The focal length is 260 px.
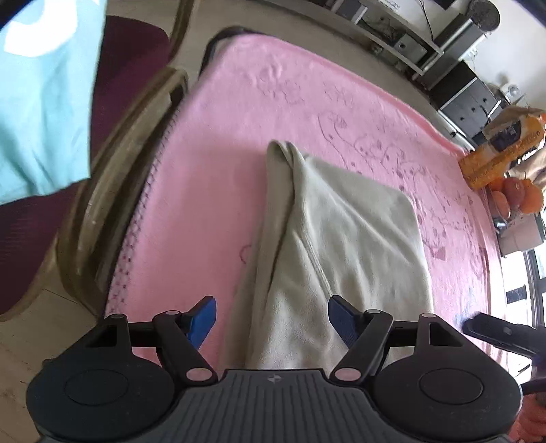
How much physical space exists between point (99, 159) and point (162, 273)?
105 mm

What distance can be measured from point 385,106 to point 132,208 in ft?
1.548

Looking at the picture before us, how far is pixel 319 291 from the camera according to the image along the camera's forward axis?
179 millimetres

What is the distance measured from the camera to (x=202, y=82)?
10.14 inches

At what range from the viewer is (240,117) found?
25.5cm

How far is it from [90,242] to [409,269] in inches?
11.15

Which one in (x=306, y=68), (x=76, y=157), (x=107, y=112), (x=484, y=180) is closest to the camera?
(x=76, y=157)

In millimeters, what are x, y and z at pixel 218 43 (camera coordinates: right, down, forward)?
(-100, -350, 343)

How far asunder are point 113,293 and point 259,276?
10.9 cm

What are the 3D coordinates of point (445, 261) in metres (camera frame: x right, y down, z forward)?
(0.252, 0.030, 0.315)

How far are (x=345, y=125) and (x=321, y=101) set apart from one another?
52 mm

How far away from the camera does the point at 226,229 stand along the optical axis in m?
0.203

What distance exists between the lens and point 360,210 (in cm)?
24.9

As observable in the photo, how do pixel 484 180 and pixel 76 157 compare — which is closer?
pixel 76 157

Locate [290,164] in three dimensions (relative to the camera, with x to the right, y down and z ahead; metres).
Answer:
(0.013, -0.068, 0.218)

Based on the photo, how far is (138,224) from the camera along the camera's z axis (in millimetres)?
175

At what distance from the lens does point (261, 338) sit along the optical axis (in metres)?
0.159

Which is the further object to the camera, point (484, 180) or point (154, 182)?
point (484, 180)

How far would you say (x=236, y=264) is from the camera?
0.195 m

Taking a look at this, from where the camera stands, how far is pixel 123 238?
170 mm

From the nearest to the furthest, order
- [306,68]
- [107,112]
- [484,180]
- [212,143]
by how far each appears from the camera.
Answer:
[107,112], [212,143], [306,68], [484,180]

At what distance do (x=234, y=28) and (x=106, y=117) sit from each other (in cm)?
36.1

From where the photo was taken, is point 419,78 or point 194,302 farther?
point 419,78
